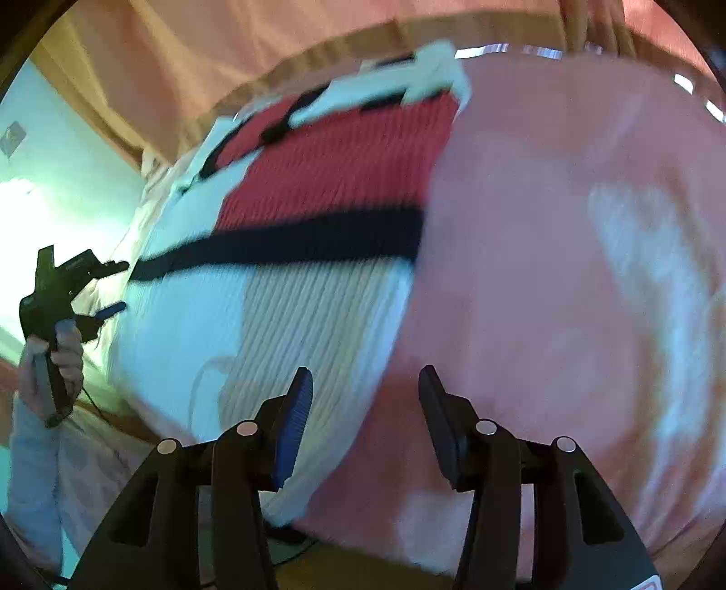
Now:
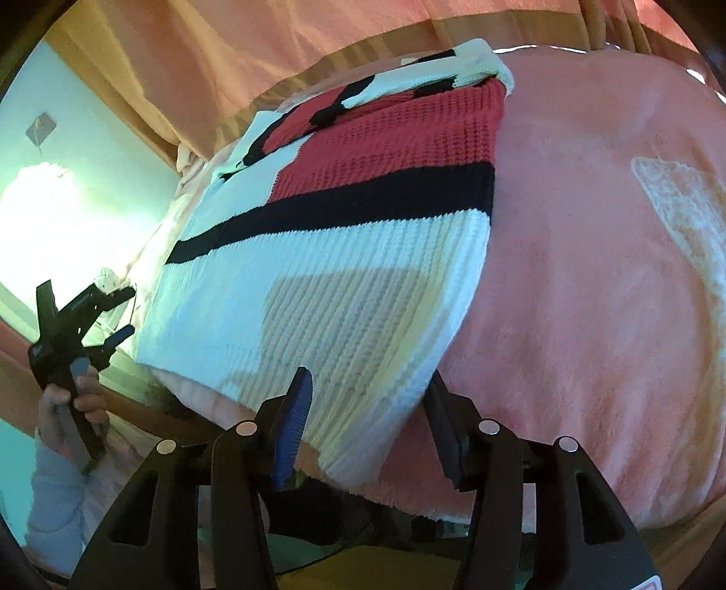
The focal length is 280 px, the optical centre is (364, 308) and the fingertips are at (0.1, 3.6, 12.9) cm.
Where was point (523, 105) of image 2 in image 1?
[476, 123]
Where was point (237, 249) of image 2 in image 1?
[186, 279]
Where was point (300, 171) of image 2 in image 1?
[243, 198]
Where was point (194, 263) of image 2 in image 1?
[151, 286]
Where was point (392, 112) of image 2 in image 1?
[337, 131]
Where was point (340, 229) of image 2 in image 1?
[271, 271]
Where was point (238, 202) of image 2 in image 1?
[190, 225]
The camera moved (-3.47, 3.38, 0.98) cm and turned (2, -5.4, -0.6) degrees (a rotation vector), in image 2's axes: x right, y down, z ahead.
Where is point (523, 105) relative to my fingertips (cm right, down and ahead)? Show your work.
In image 1: (476, 123)
Lens distortion: too large to triangulate
Estimated depth ~ 16.8 cm
Right of the camera ~ 14.2 cm
Down from the camera ~ -18.0 cm
From the fingertips = (right, down, depth) - fingertips = (14.2, -18.0, 16.8) - (0.1, 3.6, 12.9) = (14.1, -21.6, 3.9) cm
Between the fingers? no
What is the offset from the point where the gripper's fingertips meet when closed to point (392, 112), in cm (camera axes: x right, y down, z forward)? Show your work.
In image 1: (337, 131)
Lens distortion: too large to triangulate
Estimated depth ~ 21.6 cm
Right of the camera ~ 2.7 cm
Down from the camera ~ -18.5 cm
From the fingertips = (right, down, depth) - fingertips = (2.7, -18.5, 21.6) - (0.1, 3.6, 12.9) = (2.6, -22.1, 8.7) cm
Between the fingers? no
